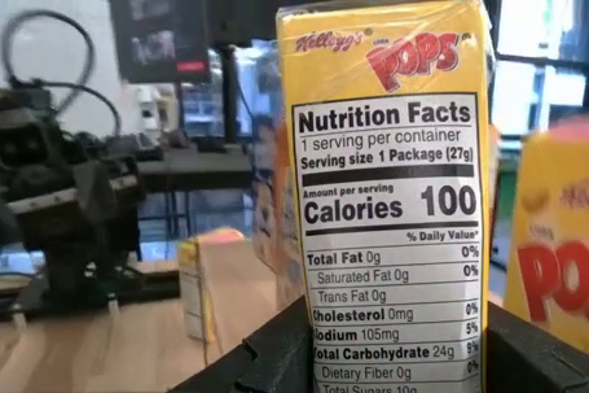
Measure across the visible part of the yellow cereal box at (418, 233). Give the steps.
Physical size ≈ 3.7 cm
Opposite edges: (298, 235), (487, 232)
Size in the image = √((487 − 298)² + (235 − 232)²) = 189 px
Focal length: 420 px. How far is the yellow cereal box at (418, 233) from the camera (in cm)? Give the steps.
Depth = focal length × physical size / size in the image = 420 × 3.7 / 189 = 8.2 cm
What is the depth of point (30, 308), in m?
0.54
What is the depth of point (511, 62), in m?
3.91
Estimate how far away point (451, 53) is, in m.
0.08
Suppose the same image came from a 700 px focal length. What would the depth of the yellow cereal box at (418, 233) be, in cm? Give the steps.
Depth = focal length × physical size / size in the image = 700 × 3.7 / 189 = 13.7 cm
